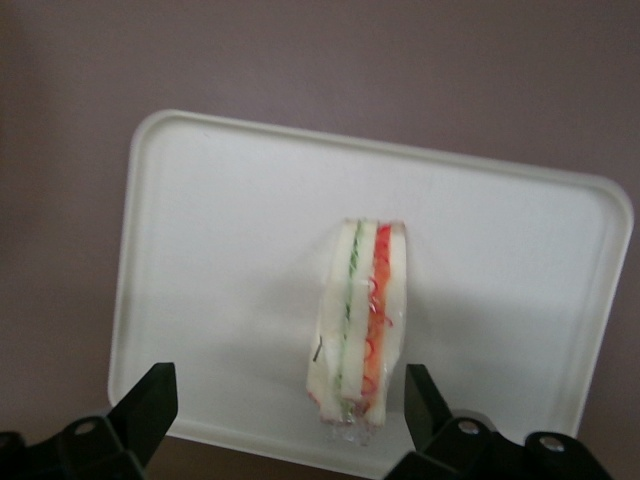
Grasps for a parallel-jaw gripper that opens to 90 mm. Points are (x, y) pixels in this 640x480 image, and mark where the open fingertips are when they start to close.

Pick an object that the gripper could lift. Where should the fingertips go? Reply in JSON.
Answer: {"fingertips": [[303, 310], [418, 334]]}

